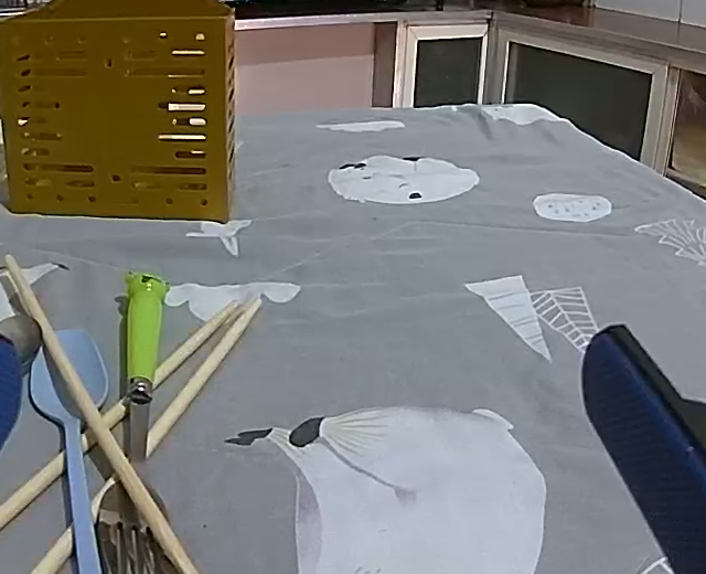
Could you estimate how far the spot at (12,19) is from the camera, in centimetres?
35.6 centimetres or so.
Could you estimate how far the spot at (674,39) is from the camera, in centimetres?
142.3 centimetres or so.
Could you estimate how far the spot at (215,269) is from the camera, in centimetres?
36.7 centimetres or so.
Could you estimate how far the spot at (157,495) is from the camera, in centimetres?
22.1 centimetres or so.
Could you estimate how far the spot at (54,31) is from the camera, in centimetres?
36.0 centimetres or so.
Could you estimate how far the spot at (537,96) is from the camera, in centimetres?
165.5 centimetres or so.
